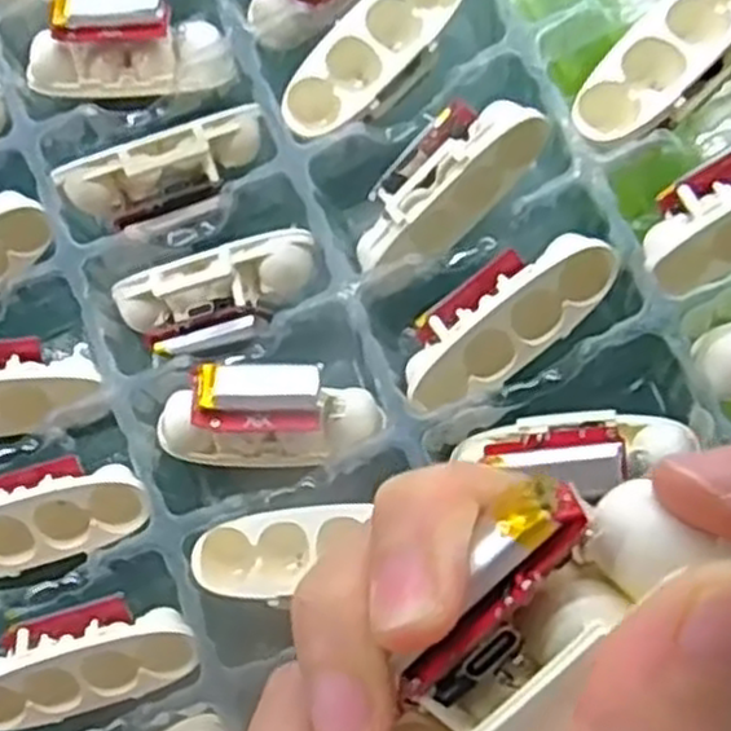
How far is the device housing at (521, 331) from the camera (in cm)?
25.1
